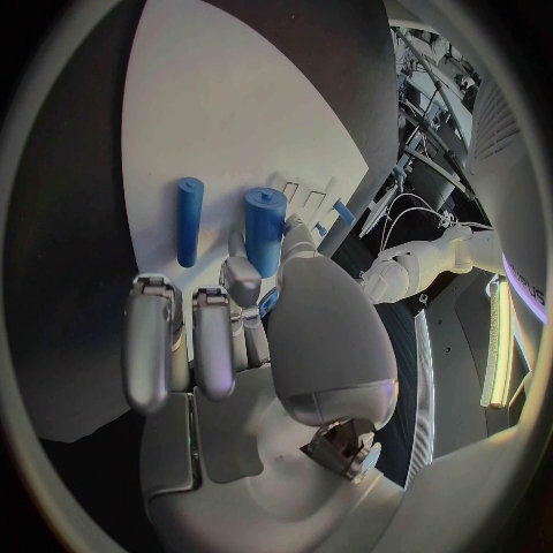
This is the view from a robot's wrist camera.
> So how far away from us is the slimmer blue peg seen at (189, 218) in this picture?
~0.078 meters
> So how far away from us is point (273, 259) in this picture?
~0.132 meters
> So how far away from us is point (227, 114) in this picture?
~0.066 meters
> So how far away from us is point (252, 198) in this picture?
~0.107 meters
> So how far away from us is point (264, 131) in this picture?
~0.089 meters
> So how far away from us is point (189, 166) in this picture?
~0.072 meters
